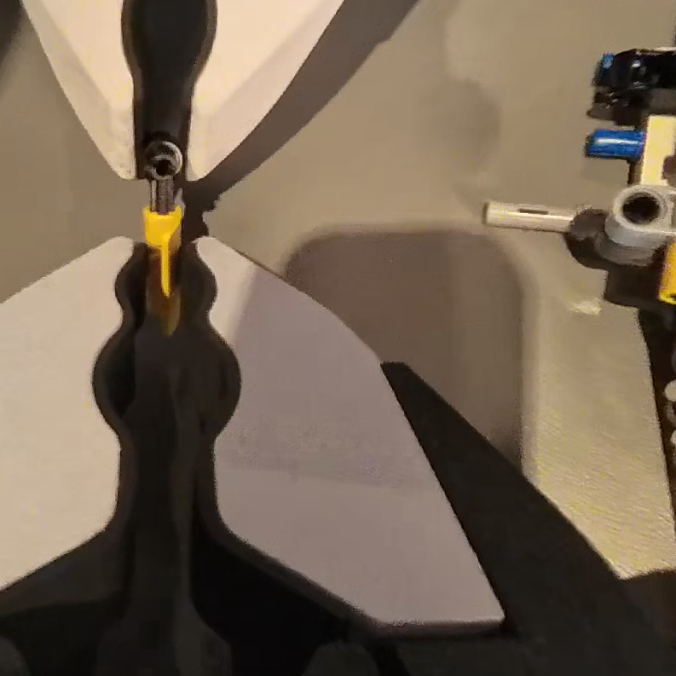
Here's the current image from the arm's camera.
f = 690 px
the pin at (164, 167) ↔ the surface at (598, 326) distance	8.6 centimeters.
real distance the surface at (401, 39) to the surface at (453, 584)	12.5 centimeters.
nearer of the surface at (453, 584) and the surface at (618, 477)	The surface at (453, 584).
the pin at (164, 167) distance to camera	12.6 centimeters.
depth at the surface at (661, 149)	14.1 centimeters.
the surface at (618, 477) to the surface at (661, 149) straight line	5.9 centimeters.
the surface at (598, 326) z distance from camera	14.4 centimeters.
